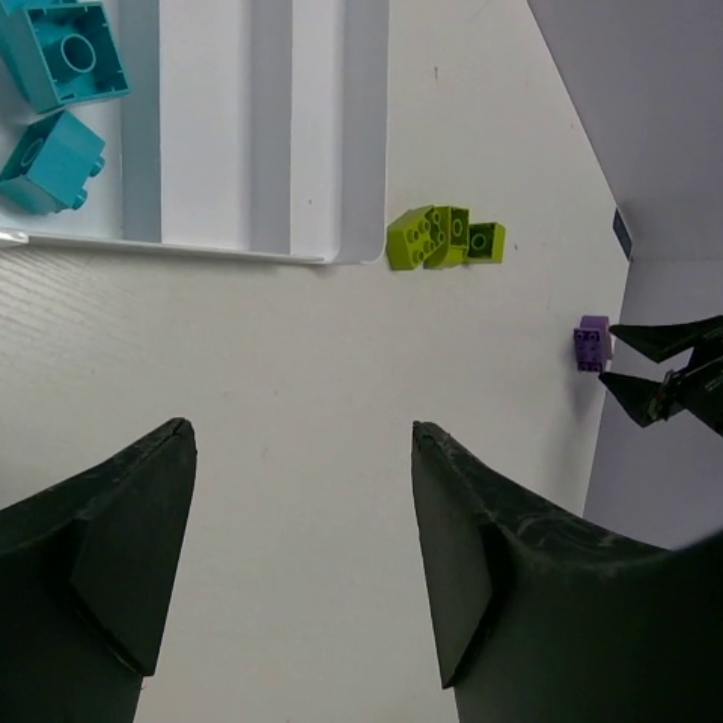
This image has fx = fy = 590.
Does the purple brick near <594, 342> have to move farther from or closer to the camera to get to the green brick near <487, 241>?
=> closer
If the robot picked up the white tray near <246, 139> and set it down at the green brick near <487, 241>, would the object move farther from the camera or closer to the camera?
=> farther
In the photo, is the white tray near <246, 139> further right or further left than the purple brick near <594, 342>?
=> left
